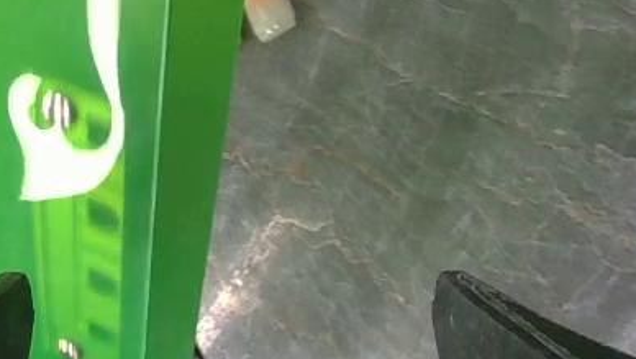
I need to know: is the spot at pixel <599, 71> nearer the camera than the spot at pixel <218, 220> is? Return a boolean.
=> true
what is distance of the spot at pixel <608, 248> to the camera
=> approximately 253 millimetres
Estimate depth: the spot at pixel <54, 233>.
=> approximately 168 millimetres
Could you tell me how far apart the spot at pixel <599, 71> and the spot at pixel <608, 248> really are?
=> approximately 61 millimetres
Estimate depth: the spot at pixel <395, 110>.
=> approximately 316 millimetres
Any idea how far the spot at pixel <443, 323> is from the spot at pixel <54, 233>?
=> approximately 93 millimetres
The spot at pixel <218, 220> from the spot at pixel <446, 125>, distance?
=> approximately 161 millimetres
Find the depth of the spot at pixel <446, 125>.
=> approximately 298 millimetres
